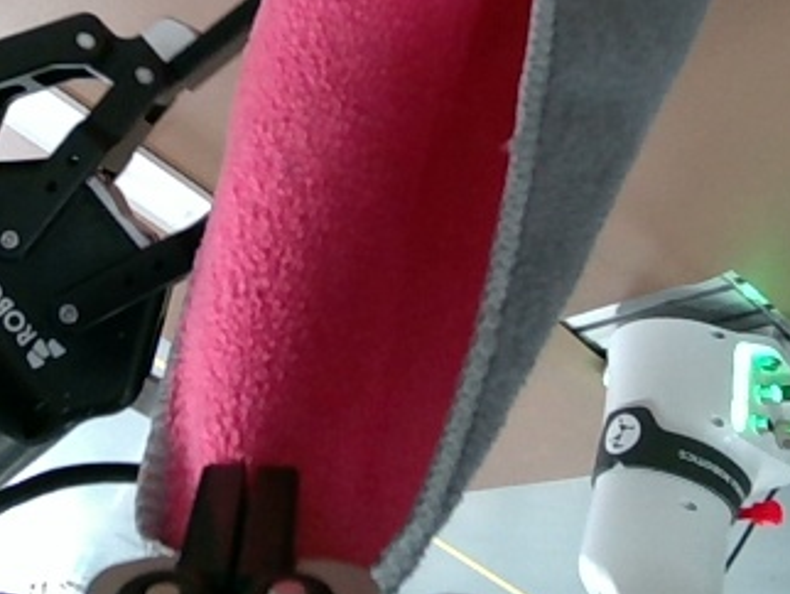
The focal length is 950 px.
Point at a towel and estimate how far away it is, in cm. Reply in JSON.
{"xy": [413, 74], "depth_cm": 18.4}
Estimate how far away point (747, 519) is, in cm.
82.4
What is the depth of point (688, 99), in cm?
66.0
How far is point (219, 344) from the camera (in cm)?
17.2
